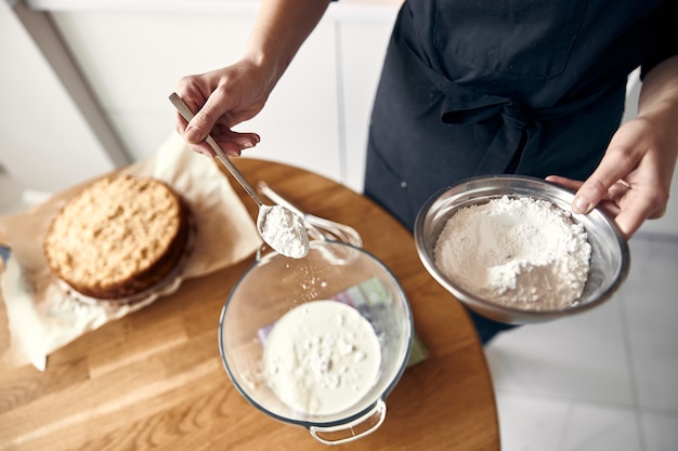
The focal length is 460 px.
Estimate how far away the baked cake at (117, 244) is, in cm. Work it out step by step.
Endpoints: (45, 237), (188, 236)
Real size ≈ 21.2 cm
Apparent size = √((188 − 45)² + (237 − 236)²) = 143 px
Distance = focal length × real size ÷ apparent size = 460 × 21.2 ÷ 143 = 68.2 cm
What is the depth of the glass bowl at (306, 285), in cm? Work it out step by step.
Endpoints: (327, 241), (327, 445)
Real size ≈ 27.7 cm
Apparent size = 445 − 241 = 204 px
Distance = focal length × real size ÷ apparent size = 460 × 27.7 ÷ 204 = 62.5 cm
